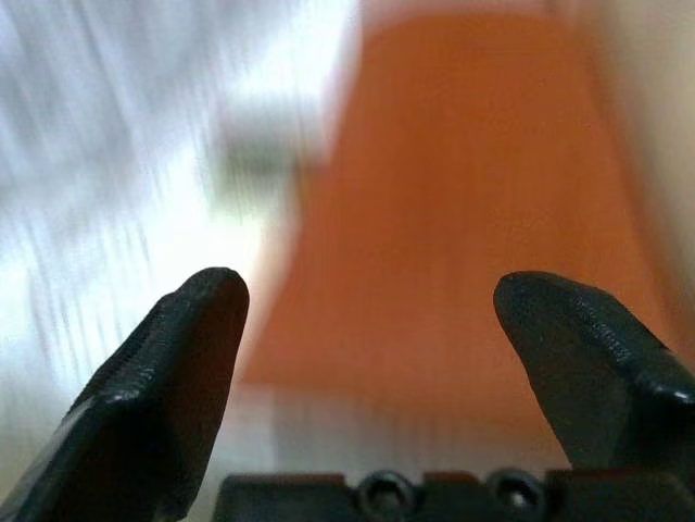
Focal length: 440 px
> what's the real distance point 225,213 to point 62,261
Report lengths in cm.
16.6 cm
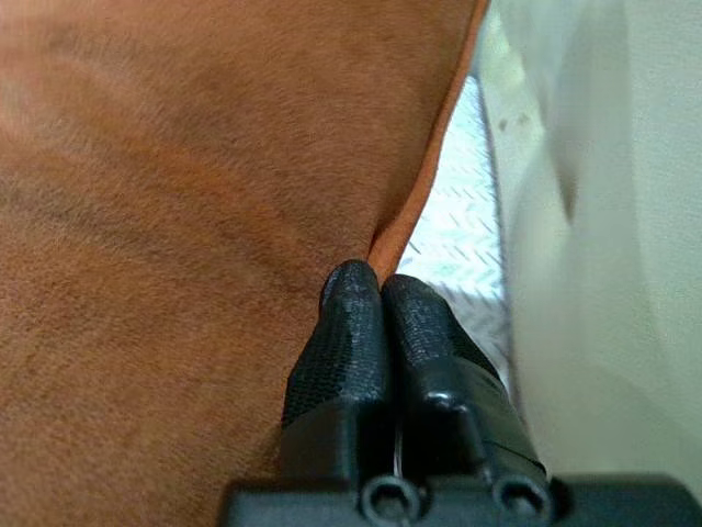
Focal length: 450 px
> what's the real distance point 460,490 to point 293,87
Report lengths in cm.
9.9 cm
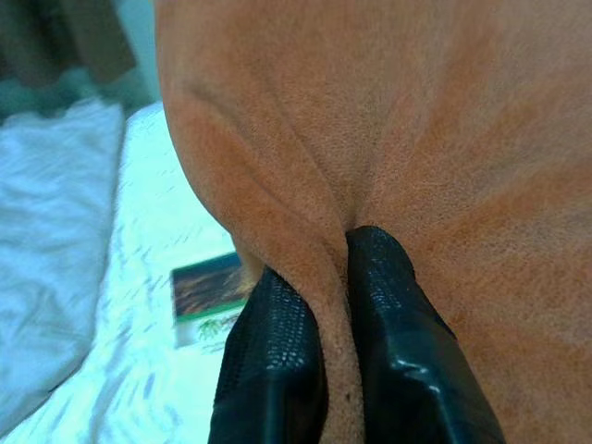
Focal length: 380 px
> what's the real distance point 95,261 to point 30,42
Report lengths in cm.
63.9 cm
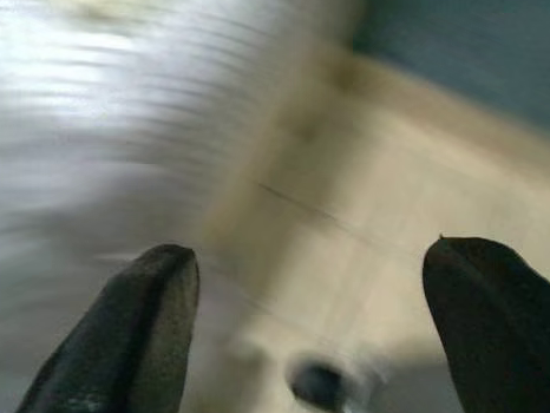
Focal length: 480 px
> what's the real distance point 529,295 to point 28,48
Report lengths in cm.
33.0 cm
